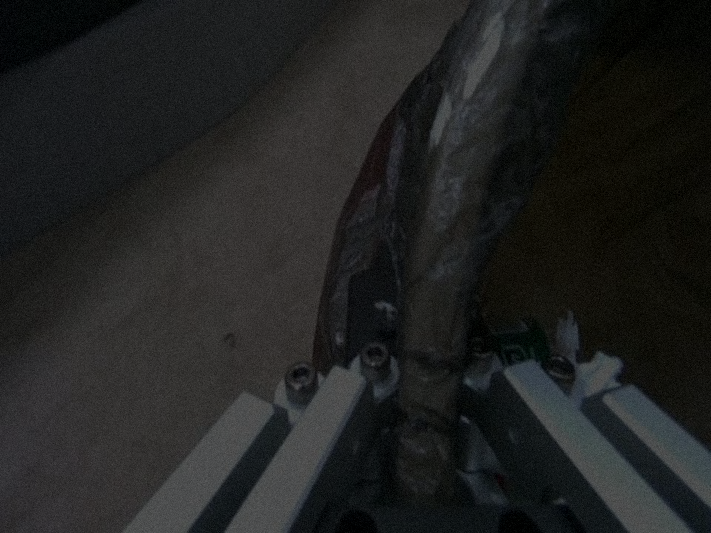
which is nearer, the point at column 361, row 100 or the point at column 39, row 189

The point at column 39, row 189 sits closer.

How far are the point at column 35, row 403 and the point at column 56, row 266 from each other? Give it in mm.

153 mm

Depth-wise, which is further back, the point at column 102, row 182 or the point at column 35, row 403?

The point at column 102, row 182, I'd say.

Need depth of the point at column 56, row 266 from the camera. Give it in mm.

That's 463 mm.

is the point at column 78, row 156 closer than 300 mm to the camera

no

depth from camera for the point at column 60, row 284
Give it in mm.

Depth: 449 mm.

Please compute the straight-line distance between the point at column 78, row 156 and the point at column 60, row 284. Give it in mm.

I get 129 mm.

